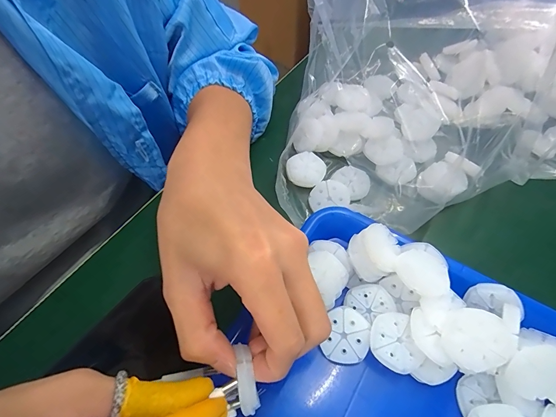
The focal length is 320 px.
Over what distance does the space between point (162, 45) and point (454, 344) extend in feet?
1.066

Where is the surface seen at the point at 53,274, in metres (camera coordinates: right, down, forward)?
(-0.231, 0.068, 0.338)

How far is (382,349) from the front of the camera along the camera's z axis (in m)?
0.214

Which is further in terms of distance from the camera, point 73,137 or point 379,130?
point 379,130

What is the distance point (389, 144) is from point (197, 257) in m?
0.245

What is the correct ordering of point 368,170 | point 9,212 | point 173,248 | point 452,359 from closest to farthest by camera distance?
point 173,248, point 452,359, point 9,212, point 368,170

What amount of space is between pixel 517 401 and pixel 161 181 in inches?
13.62

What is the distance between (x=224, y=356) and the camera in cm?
17.3

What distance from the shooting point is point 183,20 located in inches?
11.35

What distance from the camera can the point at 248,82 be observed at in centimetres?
32.8

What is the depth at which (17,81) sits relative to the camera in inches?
8.38

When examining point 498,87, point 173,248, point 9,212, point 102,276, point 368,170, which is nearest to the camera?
point 173,248

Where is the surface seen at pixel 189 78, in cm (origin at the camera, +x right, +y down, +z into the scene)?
(-8.4, -12.4, 31.3)

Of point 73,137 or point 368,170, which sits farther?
point 368,170

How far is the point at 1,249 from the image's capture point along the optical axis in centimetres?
26.9

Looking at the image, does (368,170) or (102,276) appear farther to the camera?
(368,170)

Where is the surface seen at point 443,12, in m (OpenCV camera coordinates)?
(0.166, -0.196, 0.323)

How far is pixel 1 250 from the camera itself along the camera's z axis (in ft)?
0.882

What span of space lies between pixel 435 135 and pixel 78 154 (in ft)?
1.127

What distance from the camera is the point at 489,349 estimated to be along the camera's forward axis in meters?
0.195

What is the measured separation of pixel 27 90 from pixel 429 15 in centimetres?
36.4

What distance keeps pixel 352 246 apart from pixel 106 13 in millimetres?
248

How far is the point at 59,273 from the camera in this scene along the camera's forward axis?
0.339 m
